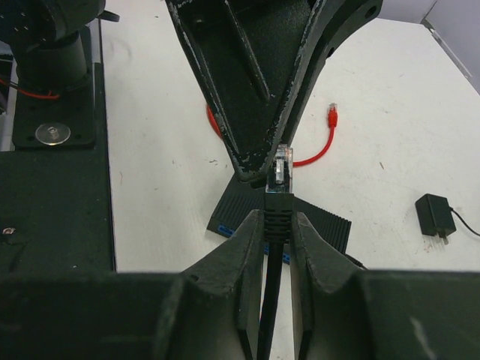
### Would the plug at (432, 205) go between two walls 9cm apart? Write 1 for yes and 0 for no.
1

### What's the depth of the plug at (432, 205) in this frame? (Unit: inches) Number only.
16.3

